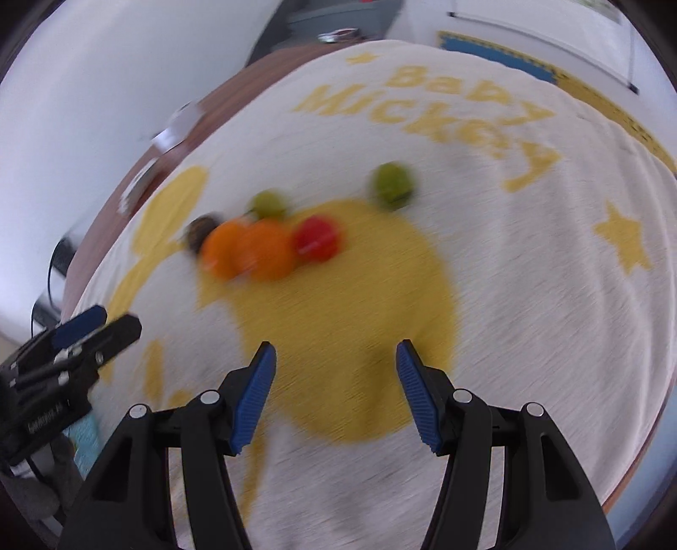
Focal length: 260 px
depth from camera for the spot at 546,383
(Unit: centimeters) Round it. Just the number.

9

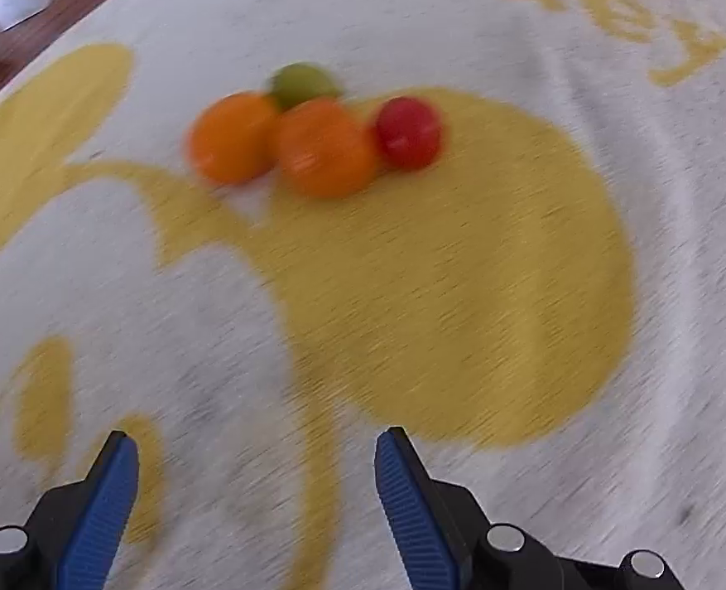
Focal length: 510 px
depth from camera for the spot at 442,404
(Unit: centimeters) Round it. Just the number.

16

